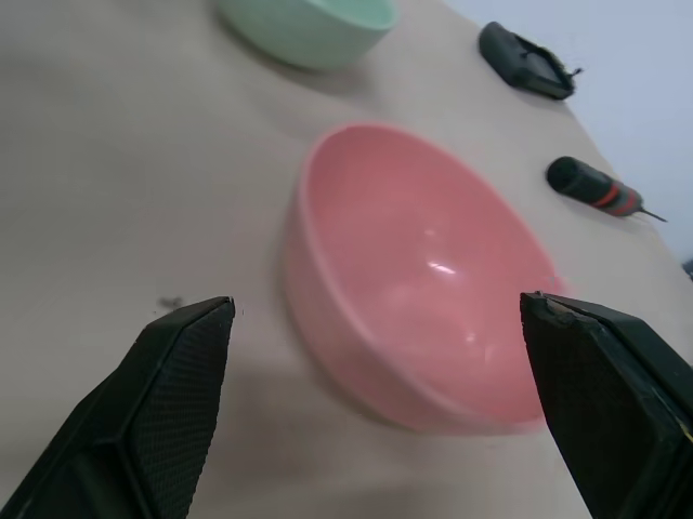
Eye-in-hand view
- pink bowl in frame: true
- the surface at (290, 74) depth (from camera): 28.1 cm
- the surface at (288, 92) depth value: 26.9 cm
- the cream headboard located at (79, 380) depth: not in this picture
